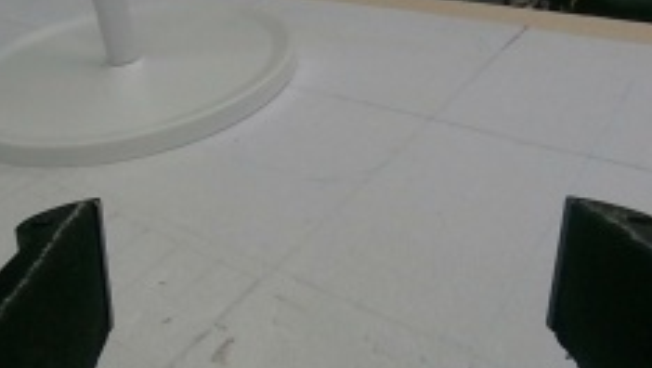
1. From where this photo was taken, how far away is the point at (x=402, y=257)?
21.8 cm or so.
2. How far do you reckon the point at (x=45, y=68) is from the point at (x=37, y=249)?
I'd say 32.2 cm.
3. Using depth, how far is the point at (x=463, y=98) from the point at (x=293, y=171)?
Best guess: 10.1 cm.
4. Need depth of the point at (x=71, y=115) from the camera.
Estimated at 30.4 cm.
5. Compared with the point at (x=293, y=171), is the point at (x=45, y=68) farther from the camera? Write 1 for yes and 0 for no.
1
